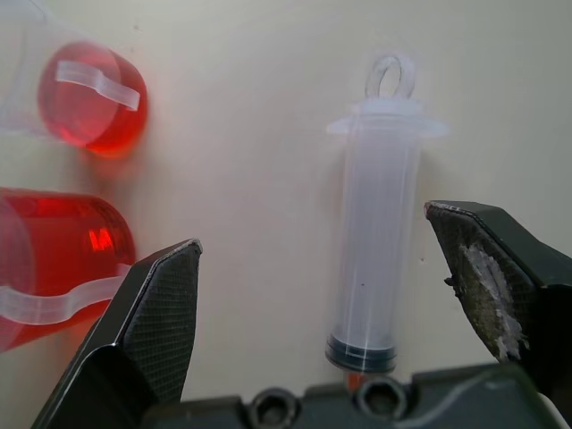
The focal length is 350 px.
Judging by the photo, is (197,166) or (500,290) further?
(197,166)

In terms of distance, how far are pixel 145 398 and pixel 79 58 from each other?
0.18 m

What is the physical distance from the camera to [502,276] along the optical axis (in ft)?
0.22

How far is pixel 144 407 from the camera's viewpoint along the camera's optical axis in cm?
6.4

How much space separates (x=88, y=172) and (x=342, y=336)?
0.18 metres

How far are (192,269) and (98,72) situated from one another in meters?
0.14

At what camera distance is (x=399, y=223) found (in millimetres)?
152

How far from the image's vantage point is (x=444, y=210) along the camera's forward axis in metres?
0.09

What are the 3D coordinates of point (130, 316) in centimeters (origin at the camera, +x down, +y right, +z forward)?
(1.9, -2.8, 6.4)

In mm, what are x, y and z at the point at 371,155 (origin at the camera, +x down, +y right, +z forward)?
(-25, 38, 151)

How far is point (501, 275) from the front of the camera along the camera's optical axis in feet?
0.22

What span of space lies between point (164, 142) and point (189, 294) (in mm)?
141

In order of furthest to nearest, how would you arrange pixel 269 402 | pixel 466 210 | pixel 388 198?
pixel 388 198 > pixel 466 210 > pixel 269 402

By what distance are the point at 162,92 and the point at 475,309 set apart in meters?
0.20

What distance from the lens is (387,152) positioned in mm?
150

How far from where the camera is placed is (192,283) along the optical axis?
9.5 cm

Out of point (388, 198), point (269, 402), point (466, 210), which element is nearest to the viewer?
point (269, 402)

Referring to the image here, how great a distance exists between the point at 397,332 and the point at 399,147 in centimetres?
8.3

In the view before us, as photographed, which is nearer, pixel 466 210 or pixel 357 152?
pixel 466 210

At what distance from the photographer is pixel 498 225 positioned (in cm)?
7.2

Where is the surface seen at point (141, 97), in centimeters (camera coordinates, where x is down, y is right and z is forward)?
(-6.9, -8.3, 20.9)

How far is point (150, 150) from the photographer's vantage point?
0.693ft

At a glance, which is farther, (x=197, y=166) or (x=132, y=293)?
(x=197, y=166)
